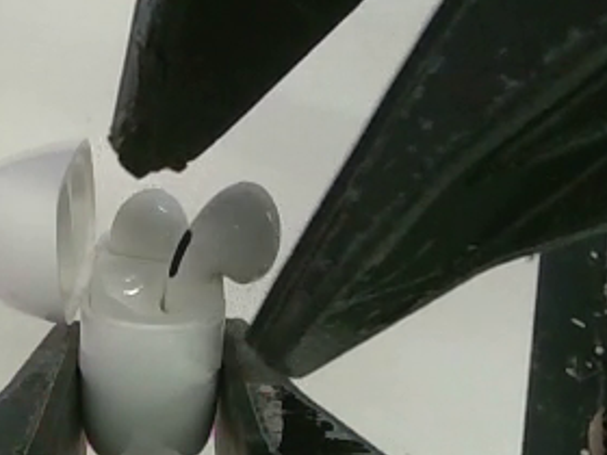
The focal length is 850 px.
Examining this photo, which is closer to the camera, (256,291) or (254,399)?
(254,399)

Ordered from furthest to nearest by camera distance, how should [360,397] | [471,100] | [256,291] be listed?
[256,291], [360,397], [471,100]

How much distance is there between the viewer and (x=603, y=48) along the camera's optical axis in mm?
67

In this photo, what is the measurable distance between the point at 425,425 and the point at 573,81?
0.31 meters

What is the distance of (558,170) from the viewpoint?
9.9cm

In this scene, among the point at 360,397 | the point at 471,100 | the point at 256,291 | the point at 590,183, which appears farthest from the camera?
the point at 256,291

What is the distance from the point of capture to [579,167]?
10.2 centimetres

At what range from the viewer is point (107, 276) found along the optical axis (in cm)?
11.8

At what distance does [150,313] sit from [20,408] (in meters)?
0.02

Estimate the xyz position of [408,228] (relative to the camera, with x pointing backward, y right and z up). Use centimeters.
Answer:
(-8.7, 1.0, 0.0)

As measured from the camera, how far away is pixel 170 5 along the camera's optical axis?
0.338ft

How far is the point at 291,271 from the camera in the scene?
0.10m

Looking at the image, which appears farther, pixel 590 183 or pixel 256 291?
pixel 256 291

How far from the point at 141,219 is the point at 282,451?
5.4 centimetres

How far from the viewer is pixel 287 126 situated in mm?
499

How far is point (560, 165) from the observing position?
98mm

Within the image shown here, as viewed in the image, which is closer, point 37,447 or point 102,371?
point 37,447

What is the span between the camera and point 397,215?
0.276 feet

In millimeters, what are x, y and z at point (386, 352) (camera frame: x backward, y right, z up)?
(-392, 36, -56)

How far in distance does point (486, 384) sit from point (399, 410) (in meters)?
0.04

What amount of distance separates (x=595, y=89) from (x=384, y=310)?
34 mm

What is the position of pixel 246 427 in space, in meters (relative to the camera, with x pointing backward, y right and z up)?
(-0.098, -0.007, -0.023)
